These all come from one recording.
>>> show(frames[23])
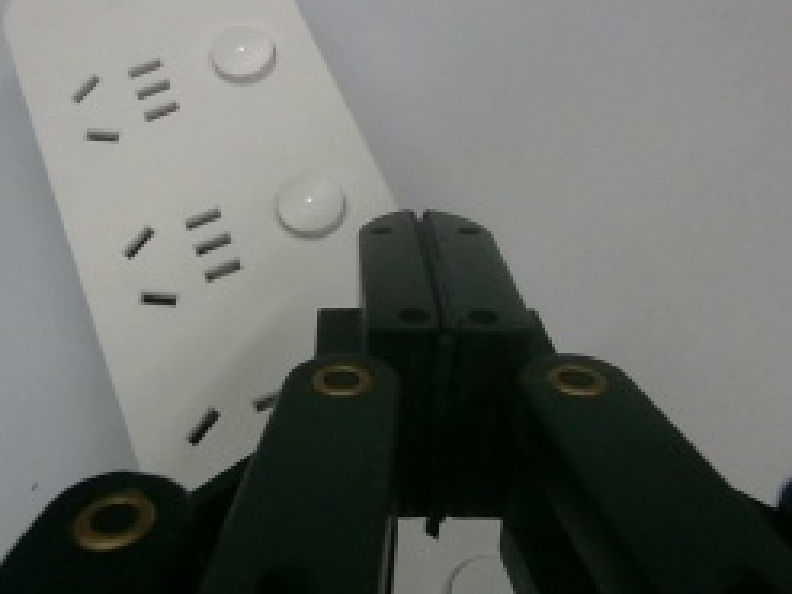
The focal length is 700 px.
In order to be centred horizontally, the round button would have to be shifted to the right.
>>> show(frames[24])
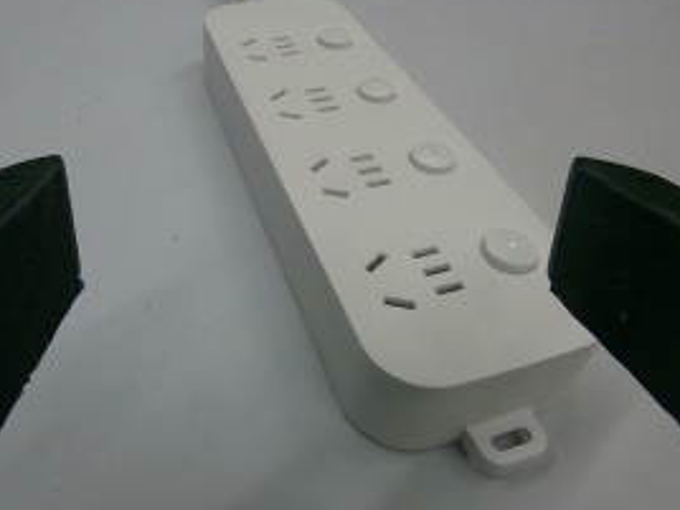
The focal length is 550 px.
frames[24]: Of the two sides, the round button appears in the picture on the right.
